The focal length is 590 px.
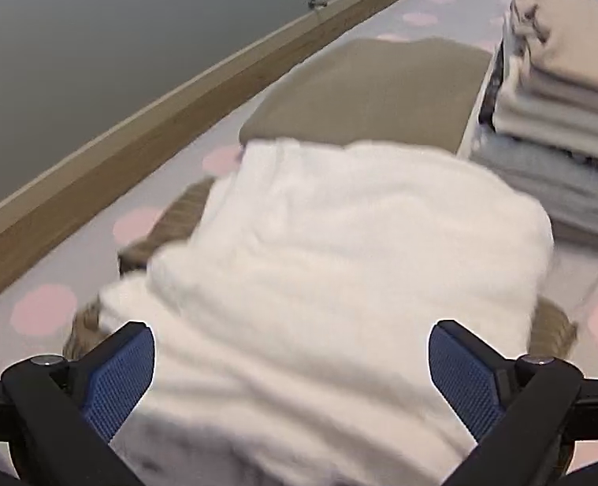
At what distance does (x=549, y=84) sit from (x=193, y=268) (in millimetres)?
351

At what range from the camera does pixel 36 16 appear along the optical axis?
1.256 meters

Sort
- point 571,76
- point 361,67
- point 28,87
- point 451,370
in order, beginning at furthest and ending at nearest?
point 28,87, point 361,67, point 571,76, point 451,370

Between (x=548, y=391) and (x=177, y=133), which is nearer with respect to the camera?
(x=548, y=391)

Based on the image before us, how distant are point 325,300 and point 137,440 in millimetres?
169

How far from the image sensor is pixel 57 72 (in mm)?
1374

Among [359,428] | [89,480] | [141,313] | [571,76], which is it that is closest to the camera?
[89,480]

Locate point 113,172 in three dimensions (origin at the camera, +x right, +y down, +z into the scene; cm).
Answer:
(-51.5, -19.2, 157.6)

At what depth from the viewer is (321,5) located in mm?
2226

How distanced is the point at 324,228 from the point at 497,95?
25.4cm

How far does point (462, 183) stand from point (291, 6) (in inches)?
75.06

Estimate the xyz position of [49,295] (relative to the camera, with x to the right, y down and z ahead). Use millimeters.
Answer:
(-255, 57, 566)

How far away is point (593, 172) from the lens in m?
0.503

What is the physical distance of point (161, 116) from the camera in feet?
5.719

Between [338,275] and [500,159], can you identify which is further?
[500,159]

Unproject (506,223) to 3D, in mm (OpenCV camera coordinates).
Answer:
(132, -11, 361)

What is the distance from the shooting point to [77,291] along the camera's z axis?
56.7 centimetres

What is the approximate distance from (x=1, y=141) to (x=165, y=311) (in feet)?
4.006

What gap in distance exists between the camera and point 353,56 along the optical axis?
76.3cm

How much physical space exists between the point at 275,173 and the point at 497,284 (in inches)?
6.68

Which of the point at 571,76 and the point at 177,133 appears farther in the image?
the point at 177,133

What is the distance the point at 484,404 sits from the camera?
0.105 m

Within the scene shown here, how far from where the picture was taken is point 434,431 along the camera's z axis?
0.829 ft
